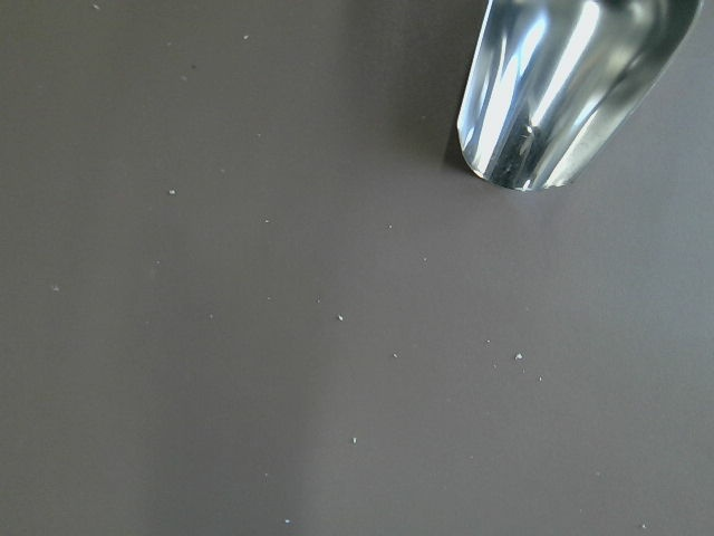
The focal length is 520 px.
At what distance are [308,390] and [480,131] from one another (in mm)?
170

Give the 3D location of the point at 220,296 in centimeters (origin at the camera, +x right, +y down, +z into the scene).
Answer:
(-7.8, 1.7, 29.1)

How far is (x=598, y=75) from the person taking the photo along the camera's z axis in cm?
26.5

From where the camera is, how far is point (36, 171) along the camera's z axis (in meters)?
0.290

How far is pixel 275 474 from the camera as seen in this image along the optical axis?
293 mm

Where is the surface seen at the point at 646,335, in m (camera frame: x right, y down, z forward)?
(0.164, 0.039, 0.293)

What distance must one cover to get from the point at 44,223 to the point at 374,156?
190mm

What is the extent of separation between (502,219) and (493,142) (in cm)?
4.4

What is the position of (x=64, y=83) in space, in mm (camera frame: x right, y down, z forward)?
(-165, -103, 289)

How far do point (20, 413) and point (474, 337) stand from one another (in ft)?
0.856

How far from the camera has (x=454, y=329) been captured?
292 mm

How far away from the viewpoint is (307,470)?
0.293 metres

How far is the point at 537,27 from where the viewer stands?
0.268m

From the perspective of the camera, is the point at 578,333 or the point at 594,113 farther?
the point at 578,333

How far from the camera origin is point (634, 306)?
11.53 inches

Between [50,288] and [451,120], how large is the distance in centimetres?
24.5

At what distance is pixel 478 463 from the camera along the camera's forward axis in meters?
0.293

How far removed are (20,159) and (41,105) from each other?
32 mm

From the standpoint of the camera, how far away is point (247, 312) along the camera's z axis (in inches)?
11.48

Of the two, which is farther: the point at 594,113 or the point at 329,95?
the point at 329,95
